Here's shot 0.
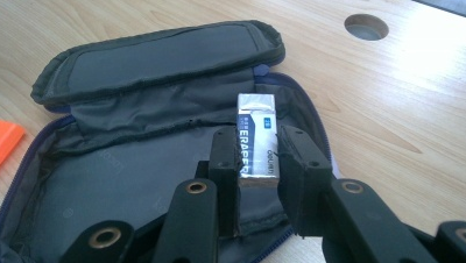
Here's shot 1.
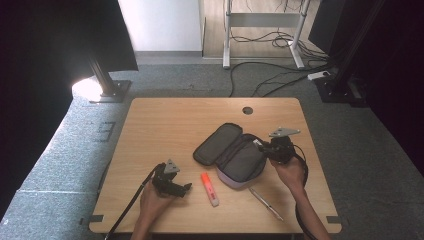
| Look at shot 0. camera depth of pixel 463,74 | 0.249 m |
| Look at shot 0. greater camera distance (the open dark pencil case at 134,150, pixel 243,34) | Pixel 243,34 |
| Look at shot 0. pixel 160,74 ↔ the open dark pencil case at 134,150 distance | 0.066 m |
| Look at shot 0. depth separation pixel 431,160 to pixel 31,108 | 0.038 m |
